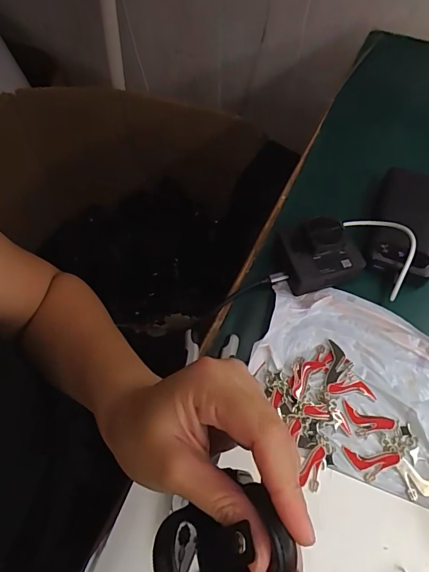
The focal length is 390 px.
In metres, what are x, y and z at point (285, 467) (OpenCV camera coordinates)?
(0.029, 0.075, 0.161)

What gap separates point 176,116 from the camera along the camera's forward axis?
0.934 metres

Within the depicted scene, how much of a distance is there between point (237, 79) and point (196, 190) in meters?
0.321

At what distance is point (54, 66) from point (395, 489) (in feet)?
4.637

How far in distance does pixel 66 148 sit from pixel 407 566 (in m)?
1.104

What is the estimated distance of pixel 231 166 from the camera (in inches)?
38.59

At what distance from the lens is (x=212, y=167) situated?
3.278 ft

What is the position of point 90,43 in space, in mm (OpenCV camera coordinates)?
(-331, -648, 1047)

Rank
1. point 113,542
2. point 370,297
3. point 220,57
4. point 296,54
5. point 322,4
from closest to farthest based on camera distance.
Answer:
point 113,542 → point 370,297 → point 322,4 → point 296,54 → point 220,57

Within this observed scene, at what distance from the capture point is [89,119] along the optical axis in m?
0.984

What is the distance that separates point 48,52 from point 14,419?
1.230m

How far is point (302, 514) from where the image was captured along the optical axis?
6.15 inches

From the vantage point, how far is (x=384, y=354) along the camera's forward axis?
38.9 cm

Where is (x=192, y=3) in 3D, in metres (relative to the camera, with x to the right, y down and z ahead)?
(-0.050, -0.653, 0.904)

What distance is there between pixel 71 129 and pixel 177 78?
342mm

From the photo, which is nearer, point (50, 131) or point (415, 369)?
point (415, 369)

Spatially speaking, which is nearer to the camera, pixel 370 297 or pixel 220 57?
pixel 370 297

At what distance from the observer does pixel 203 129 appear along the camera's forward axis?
0.934m

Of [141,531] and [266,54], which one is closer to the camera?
[141,531]

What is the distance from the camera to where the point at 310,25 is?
83.7 cm

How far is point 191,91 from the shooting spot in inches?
45.08

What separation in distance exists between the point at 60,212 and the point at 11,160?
0.188 m

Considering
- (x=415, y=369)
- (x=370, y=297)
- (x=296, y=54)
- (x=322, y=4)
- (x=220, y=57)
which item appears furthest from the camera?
(x=220, y=57)
